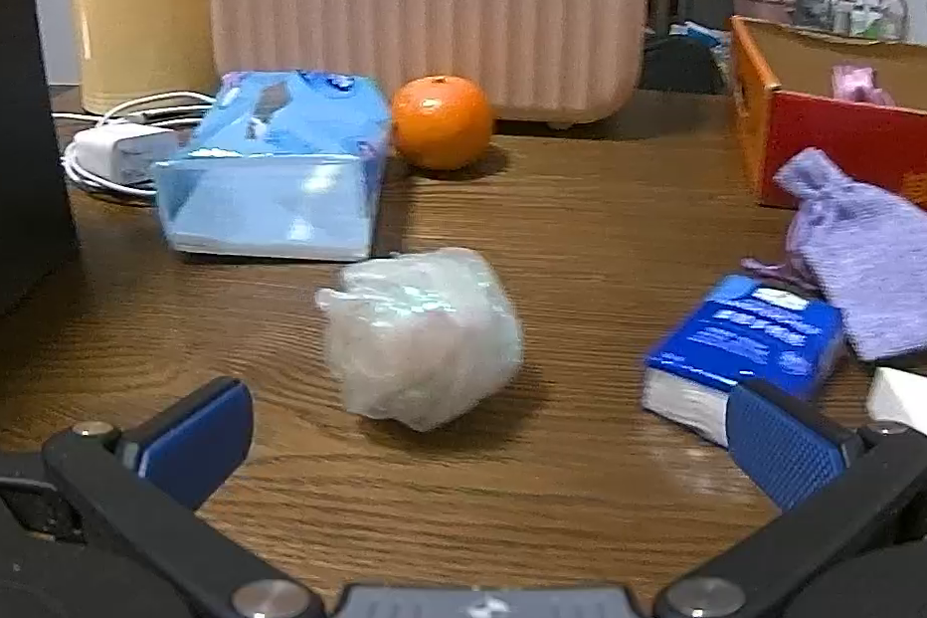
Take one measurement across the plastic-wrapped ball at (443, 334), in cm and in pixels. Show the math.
Real size ≈ 6.6 cm
Opposite edges: (326, 364), (517, 316)
Size in pixels = √((517 − 326)² + (364 − 316)²) = 197 px
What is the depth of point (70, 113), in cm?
55.6
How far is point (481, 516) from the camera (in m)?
0.21
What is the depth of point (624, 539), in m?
0.21
